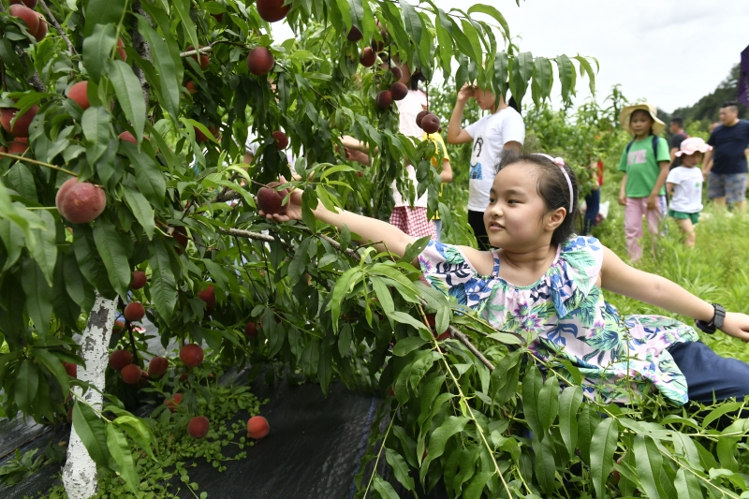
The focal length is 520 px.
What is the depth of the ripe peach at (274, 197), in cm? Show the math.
Edge pixels: (272, 181), (272, 214)
True size ≈ 7.6 cm
Apparent size = 214 - 181 = 33 px
Distance = focal length × true size / apparent size = 520 × 7.6 / 33 = 119.8 cm
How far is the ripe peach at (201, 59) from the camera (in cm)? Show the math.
Edge pixels: (189, 46), (206, 69)
True size ≈ 8.0 cm
Apparent size = √((206 - 189)² + (69 - 46)²) = 29 px
Distance = focal length × true size / apparent size = 520 × 8.0 / 29 = 143.4 cm
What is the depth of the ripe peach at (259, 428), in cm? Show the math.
Edge pixels: (258, 415), (258, 439)
True size ≈ 8.3 cm
Apparent size = 439 - 415 = 24 px
Distance = focal length × true size / apparent size = 520 × 8.3 / 24 = 179.8 cm
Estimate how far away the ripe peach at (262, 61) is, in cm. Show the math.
Edge pixels: (260, 46), (260, 76)
True size ≈ 7.5 cm
Apparent size = 76 - 46 = 30 px
Distance = focal length × true size / apparent size = 520 × 7.5 / 30 = 130.0 cm
